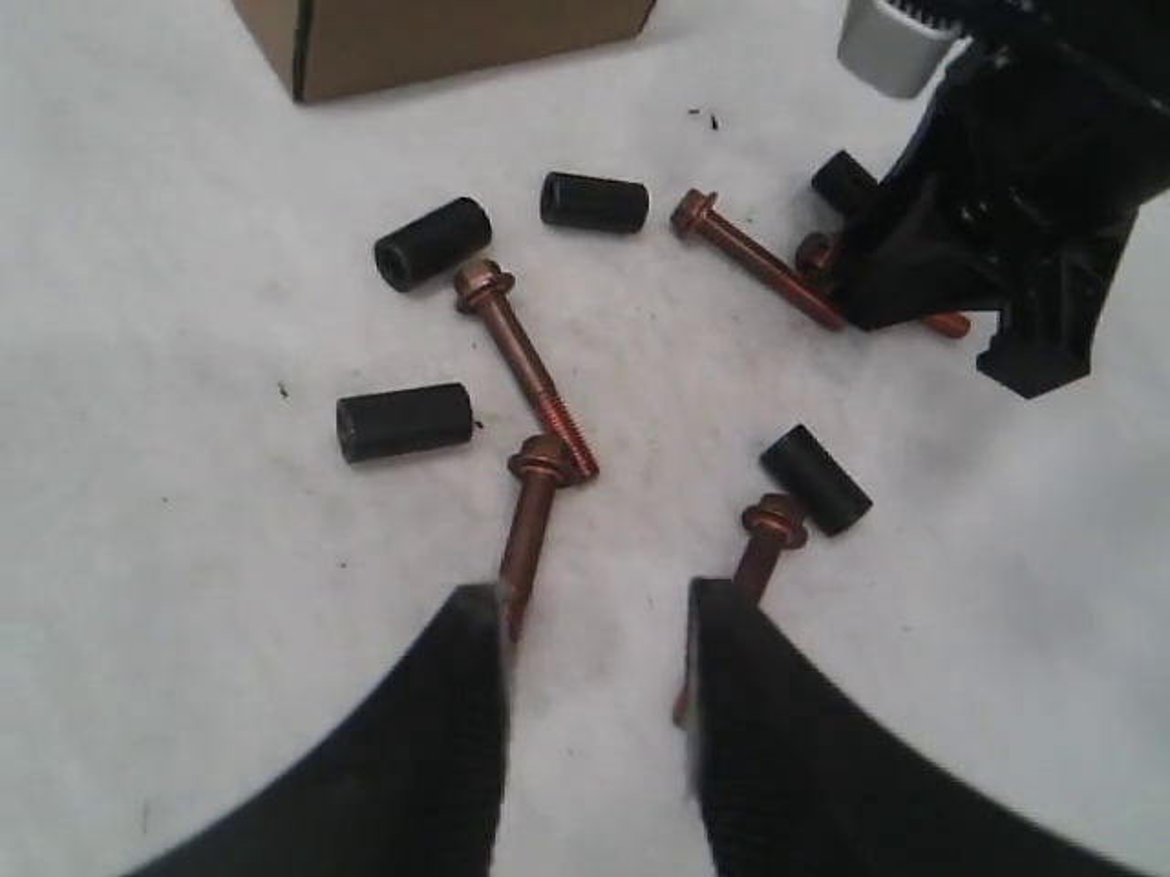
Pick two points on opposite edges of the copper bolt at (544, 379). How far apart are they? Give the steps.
Actual size: about 6.5 cm
Endpoints: (468, 267), (586, 441)
Size in the image = sqrt((586 - 468)^2 + (441 - 267)^2) = 210 px
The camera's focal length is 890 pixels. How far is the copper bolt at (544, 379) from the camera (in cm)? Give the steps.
Depth = focal length * actual size / size in the image = 890 * 6.5 / 210 = 27.5 cm
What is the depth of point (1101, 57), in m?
0.222
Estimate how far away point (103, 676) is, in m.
0.204
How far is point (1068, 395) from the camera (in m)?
0.361
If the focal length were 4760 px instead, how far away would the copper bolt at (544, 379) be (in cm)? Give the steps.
Depth = focal length * actual size / size in the image = 4760 * 6.5 / 210 = 147.3 cm
